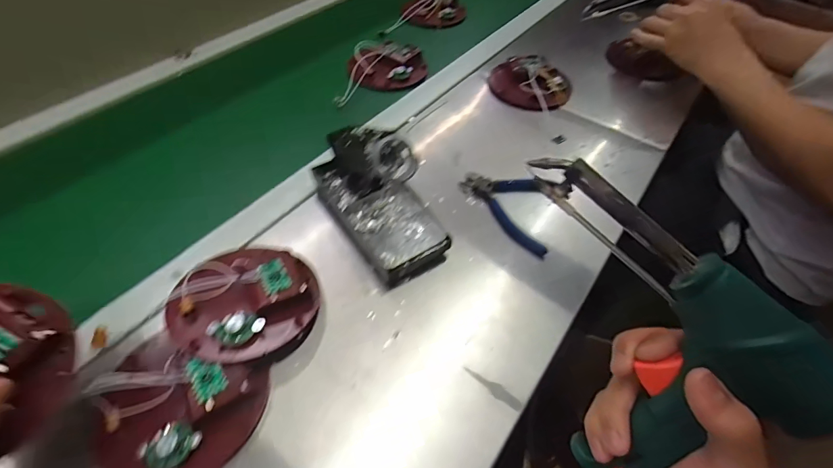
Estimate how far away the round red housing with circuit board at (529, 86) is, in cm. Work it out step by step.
Opposite edges: (487, 82), (570, 82)
True span ≈ 12.5 cm
Span in pixels = 570 − 487 = 83 px
Focal length ≈ 390 px
Distance = focal length × true span / span in pixels = 390 × 12.5 / 83 = 58.7 cm
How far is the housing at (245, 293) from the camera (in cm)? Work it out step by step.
Opposite edges: (165, 305), (320, 305)
True span ≈ 13.4 cm
Span in pixels = 320 − 165 = 155 px
Distance = focal length × true span / span in pixels = 390 × 13.4 / 155 = 33.7 cm
